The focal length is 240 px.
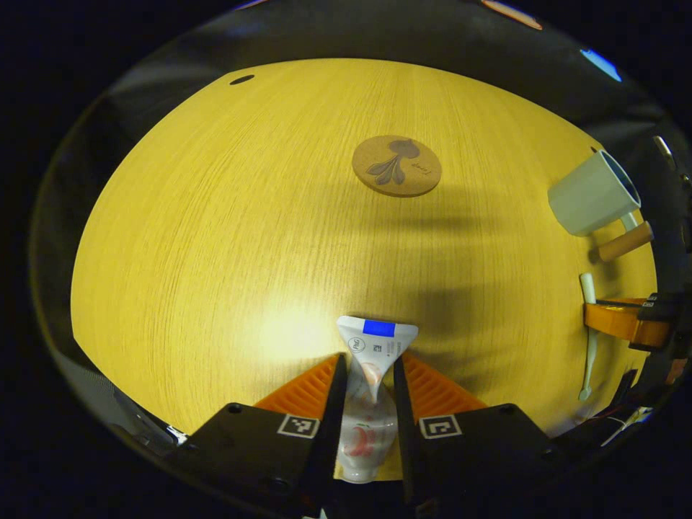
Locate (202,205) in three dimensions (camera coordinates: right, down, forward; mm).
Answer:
(-135, -57, 179)

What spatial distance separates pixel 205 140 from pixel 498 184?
0.337 m

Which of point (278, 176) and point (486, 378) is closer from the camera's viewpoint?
point (486, 378)

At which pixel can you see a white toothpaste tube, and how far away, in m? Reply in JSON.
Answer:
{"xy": [372, 375], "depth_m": 0.113}

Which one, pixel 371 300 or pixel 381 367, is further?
pixel 371 300

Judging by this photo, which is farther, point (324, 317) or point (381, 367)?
point (324, 317)

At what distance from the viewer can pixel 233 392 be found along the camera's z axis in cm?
13.2

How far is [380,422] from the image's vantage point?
0.359 feet

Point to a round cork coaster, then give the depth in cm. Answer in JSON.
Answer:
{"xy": [396, 166], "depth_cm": 18.5}

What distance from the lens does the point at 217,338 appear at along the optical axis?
14.5 centimetres

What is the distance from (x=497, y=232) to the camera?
0.168 metres

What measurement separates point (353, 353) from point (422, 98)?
0.347 metres

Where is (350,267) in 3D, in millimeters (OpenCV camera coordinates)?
(3, 6, 161)

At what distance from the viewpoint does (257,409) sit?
69mm

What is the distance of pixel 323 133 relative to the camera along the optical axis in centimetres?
20.3

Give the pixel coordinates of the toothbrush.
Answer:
[592, 357]

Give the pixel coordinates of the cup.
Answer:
(593, 193)

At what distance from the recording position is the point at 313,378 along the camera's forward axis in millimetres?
110

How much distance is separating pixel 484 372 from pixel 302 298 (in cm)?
15.2

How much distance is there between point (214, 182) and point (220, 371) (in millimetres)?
188

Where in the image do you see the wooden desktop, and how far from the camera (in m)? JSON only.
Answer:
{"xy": [236, 238], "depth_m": 0.169}

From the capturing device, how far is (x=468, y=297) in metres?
0.152
